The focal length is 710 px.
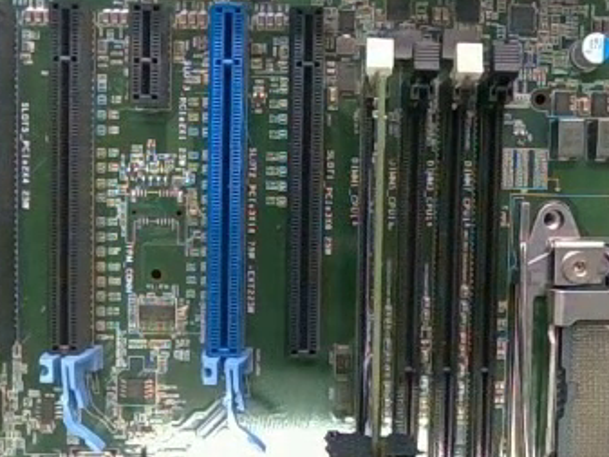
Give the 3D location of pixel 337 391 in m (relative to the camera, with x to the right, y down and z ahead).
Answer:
(0.009, 0.045, 0.197)

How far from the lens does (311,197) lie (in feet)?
0.63

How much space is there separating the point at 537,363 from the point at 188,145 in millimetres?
113

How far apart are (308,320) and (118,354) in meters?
0.05

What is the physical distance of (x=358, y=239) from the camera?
0.20m

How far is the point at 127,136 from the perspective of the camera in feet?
0.64

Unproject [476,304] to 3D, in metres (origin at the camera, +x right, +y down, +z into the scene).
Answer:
(0.047, 0.021, 0.193)

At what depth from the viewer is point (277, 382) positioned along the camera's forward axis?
0.20 metres

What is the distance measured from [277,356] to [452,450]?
0.06m

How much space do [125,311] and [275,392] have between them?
4.7cm

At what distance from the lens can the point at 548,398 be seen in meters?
0.19

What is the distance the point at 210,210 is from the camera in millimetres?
191

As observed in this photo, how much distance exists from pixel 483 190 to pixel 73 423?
0.406 ft

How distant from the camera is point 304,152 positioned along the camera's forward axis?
192 millimetres

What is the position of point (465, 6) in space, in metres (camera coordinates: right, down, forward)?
(0.044, -0.060, 0.192)

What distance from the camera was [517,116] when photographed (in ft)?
0.63

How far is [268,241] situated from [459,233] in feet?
0.17

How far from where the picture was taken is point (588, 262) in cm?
18.8
